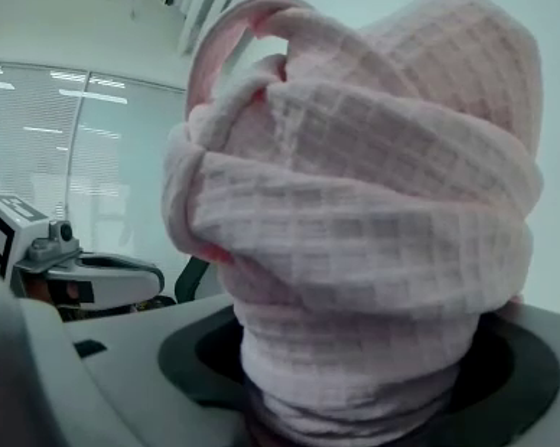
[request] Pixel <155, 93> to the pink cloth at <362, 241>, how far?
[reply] Somewhere around 253.3 cm.
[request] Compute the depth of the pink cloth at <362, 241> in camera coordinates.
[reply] I'd estimate 5.2 cm.
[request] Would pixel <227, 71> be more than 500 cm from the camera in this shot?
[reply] no
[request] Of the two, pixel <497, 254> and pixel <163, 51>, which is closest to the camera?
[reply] It looks like pixel <497, 254> is nearer.
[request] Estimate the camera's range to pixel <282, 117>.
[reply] I'd estimate 5.8 cm.
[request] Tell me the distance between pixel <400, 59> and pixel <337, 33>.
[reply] 2.4 cm or so.
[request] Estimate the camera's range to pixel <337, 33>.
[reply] It's roughly 5.3 cm from the lens.
